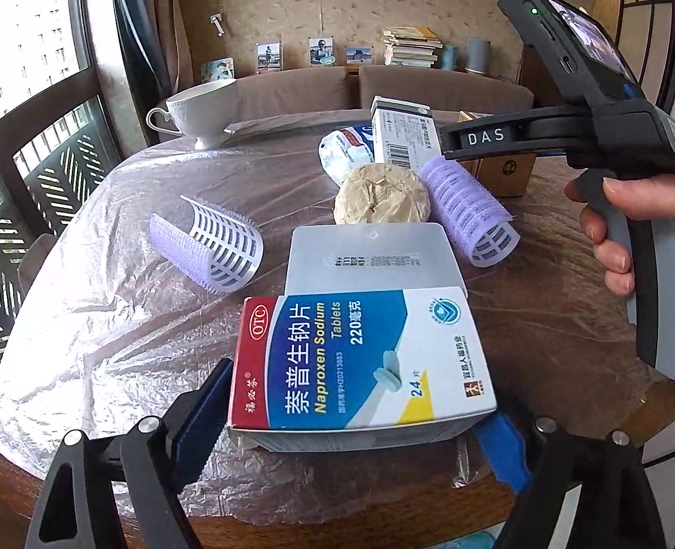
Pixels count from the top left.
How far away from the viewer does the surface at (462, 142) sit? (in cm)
14.5
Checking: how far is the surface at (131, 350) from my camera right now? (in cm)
13.7
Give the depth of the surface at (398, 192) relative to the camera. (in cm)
17.0
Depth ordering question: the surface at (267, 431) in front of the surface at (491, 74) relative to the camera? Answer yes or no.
yes
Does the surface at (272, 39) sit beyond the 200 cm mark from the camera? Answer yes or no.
no
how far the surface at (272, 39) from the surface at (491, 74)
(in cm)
125.6
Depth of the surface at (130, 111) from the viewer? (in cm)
102.5
